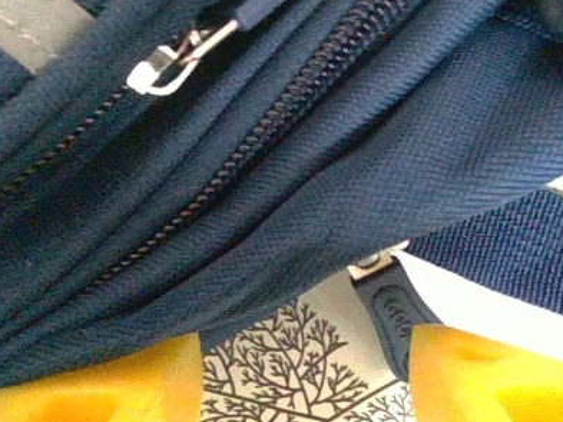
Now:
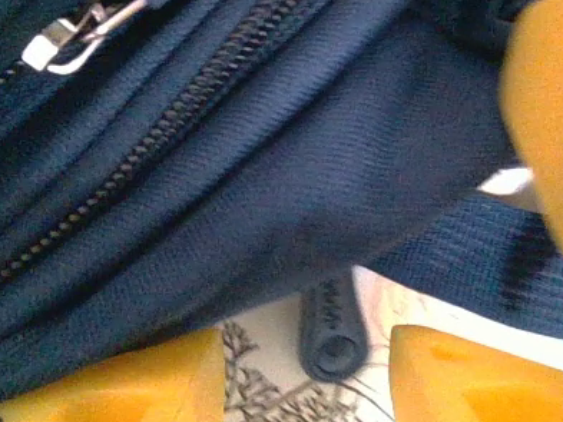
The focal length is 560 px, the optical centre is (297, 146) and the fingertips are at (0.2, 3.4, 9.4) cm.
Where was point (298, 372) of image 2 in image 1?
[385, 370]
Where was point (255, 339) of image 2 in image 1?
[343, 337]
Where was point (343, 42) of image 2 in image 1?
[424, 52]
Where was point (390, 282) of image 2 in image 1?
[472, 284]
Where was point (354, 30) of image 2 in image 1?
[435, 40]
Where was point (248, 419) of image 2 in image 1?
[338, 413]
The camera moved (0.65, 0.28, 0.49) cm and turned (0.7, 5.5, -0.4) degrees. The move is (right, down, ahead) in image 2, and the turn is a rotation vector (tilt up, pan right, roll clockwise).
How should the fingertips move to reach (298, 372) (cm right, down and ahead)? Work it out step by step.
Same point in image 1: (385, 370)
Lens distortion: small
Without the rotation = (385, 370) rotated by (-0.7, -5.5, 0.4) degrees = (329, 376)
Parallax in x = 329 - 298 = 31 px
Pixels from centre = 329 - 297 = 32 px
Depth = (focal length * move right - pixels from centre * move ahead) / parallax = (560 * 0.65 - 32 * 0.49) / 31 = (364 - 15.68) / 31 = 348.32 / 31 = 11.2 cm
Right of the camera = (x - centre x) * depth / focal length = (298 - 297) * 11.2 / 560 = 0.0 cm
Down from the camera = (y - centre y) * depth / focal length = (372 - 146) * 11.2 / 560 = 4.5 cm
Offset = (right, down, depth) - fingertips = (0.0, 4.5, 11.2) - (0.2, 3.4, 9.4) = (-0.2, 1.1, 1.8) cm
Is that point where the fingertips would close? no
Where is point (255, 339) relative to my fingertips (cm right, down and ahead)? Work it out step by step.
Same point in image 1: (343, 337)
Lens distortion: small
Without the rotation = (343, 337) rotated by (-0.7, -5.5, 0.4) degrees = (288, 344)
Parallax in x = 288 - 255 = 33 px
Pixels from centre = 288 - 297 = -9 px
Depth = (focal length * move right - pixels from centre * move ahead) / parallax = (560 * 0.65 - (-9) * 0.49) / 33 = (364 - (-4.41)) / 33 = 368.41 / 33 = 11.2 cm
Right of the camera = (x - centre x) * depth / focal length = (255 - 297) * 11.2 / 560 = -0.8 cm
Down from the camera = (y - centre y) * depth / focal length = (339 - 146) * 11.2 / 560 = 3.9 cm
Offset = (right, down, depth) - fingertips = (-0.8, 3.9, 11.2) - (0.2, 3.4, 9.4) = (-1.0, 0.5, 1.8) cm
Is that point where the fingertips would close? maybe
